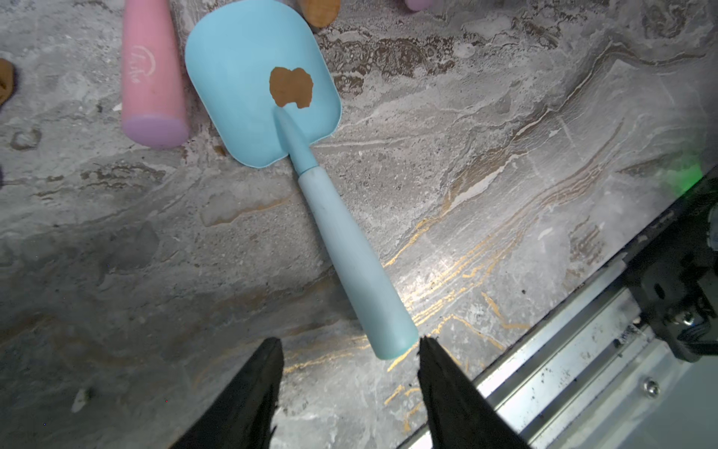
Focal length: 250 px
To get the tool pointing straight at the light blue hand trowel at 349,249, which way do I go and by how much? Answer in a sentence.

Shift 2 mm left and 11 mm up.

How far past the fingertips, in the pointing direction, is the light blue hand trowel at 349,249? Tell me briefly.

49 mm from the fingertips.

